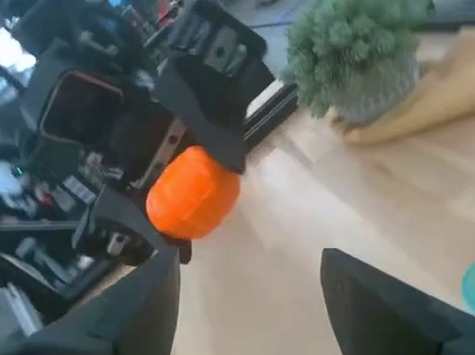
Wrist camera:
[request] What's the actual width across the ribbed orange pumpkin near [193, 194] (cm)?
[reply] 4.2 cm
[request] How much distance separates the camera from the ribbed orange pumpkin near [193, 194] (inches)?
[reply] 7.4 in
